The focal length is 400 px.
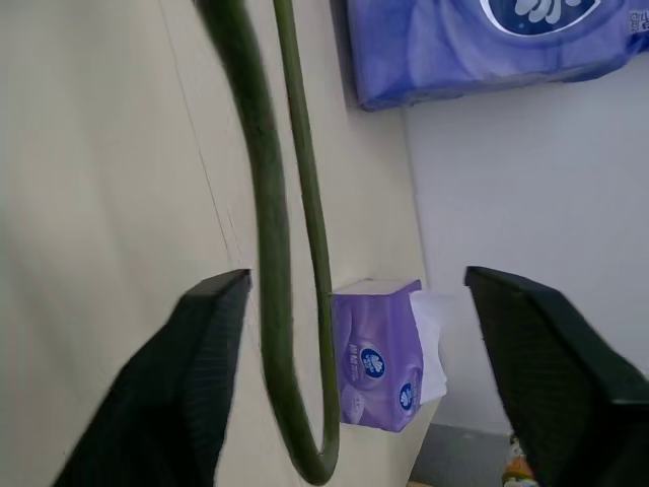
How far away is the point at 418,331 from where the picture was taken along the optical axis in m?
0.354

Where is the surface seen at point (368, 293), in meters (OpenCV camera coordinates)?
(0.041, 0.044, 0.345)

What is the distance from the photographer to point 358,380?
1.123ft

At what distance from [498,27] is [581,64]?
8.7cm

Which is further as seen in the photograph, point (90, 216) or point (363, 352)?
point (363, 352)

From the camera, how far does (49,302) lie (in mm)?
149

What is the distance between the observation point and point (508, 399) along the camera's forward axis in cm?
8.1

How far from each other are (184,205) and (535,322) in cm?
18.2

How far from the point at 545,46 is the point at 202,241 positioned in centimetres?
36.0

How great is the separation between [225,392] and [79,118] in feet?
0.468

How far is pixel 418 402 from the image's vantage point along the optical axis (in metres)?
0.352

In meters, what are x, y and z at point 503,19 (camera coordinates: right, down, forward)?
(0.167, -0.205, 0.362)

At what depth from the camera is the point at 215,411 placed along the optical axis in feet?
0.232

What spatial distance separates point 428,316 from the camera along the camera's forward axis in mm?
375

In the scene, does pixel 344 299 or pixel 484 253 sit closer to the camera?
pixel 344 299

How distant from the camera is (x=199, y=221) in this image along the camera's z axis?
0.220 metres

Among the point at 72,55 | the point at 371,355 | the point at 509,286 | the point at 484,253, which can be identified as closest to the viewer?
the point at 509,286
